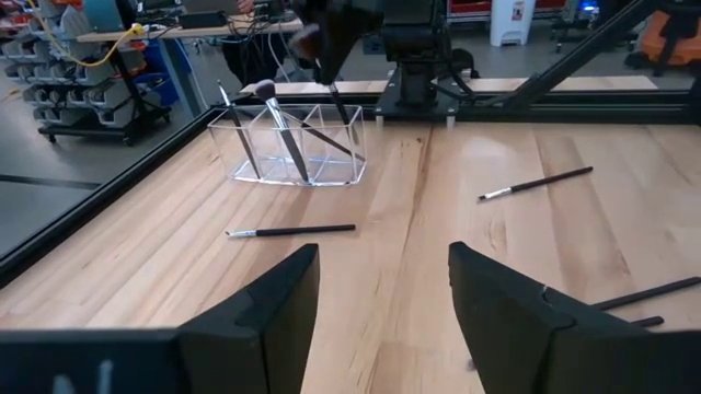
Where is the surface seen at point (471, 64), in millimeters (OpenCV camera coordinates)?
(222, -257, 665)

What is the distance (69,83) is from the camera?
8.051 ft

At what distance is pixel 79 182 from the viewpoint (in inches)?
91.21

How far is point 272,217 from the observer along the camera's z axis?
401mm

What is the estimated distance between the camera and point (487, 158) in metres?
0.448

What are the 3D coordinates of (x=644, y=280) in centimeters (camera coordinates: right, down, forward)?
(23.2, 6.4, 27.9)

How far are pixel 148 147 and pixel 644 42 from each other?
3772mm

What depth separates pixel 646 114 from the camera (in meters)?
0.464

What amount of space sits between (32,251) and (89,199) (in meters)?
0.086

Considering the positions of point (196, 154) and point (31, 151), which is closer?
point (196, 154)

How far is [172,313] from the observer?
308 millimetres

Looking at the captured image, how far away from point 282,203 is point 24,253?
0.907 ft

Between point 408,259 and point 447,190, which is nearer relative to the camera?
point 408,259

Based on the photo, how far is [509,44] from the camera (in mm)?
3458

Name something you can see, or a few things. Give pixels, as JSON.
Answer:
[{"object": "clear organizer", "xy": [291, 142]}]

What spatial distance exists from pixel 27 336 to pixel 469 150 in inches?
18.80

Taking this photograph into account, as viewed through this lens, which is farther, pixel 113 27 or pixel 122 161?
pixel 122 161

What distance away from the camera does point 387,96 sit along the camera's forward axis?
0.578m
